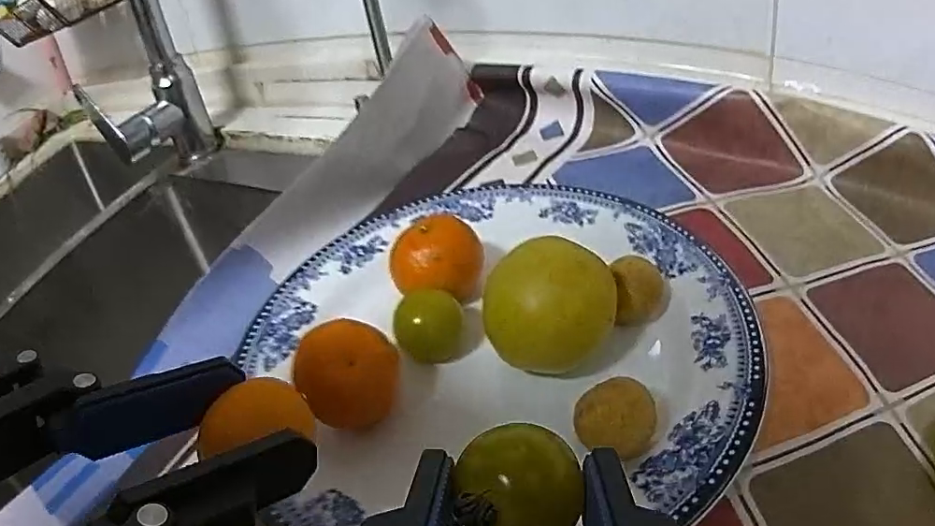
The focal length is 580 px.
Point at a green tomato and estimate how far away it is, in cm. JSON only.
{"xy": [428, 318], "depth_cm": 22.5}
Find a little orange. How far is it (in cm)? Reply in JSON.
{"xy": [346, 369], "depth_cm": 19.6}
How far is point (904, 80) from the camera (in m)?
0.271
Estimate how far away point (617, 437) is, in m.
0.182
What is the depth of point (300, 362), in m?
0.200
